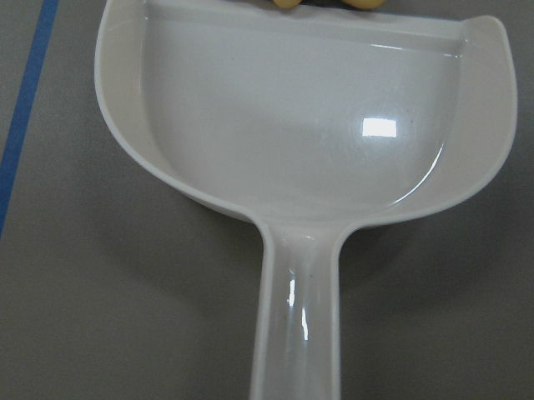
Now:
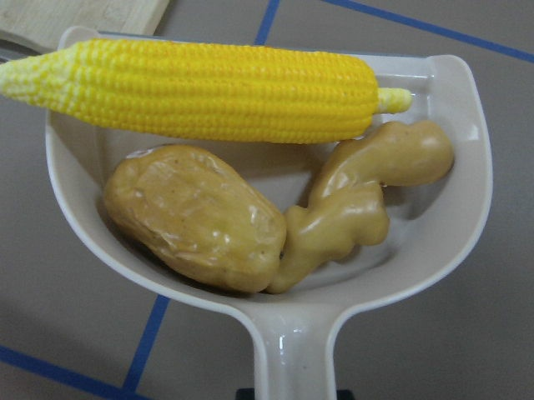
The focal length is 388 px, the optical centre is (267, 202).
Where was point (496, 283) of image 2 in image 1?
[436, 282]
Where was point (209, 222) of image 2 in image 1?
out of view
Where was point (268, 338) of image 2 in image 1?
moved
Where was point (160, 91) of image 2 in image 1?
out of view
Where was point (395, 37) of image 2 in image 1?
out of view
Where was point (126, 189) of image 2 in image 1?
out of view
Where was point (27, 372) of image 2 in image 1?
out of view
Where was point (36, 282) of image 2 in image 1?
out of view
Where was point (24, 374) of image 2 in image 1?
out of view
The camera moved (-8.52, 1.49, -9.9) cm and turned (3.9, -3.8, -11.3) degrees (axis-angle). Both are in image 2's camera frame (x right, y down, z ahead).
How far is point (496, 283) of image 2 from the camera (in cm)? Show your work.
Same point in image 1: (436, 282)
Lens distortion: small
Without the rotation = (436, 282) rotated by (-3.9, 3.8, 11.3) degrees = (448, 349)
Shift in y = 349 − 283 = 66 px
Pixels from centre = 349 − 202 = 147 px
Depth = (focal length × move down − pixels from centre × move ahead) / shift = (388 × 1.49 − 147 × (-9.9)) / 66 = (578.12 − (-1455.3)) / 66 = 2033.42 / 66 = 30.8 cm
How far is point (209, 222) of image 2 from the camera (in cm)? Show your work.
Same point in image 1: out of view, so can't triangulate
Estimated depth ≈ 16.5 cm
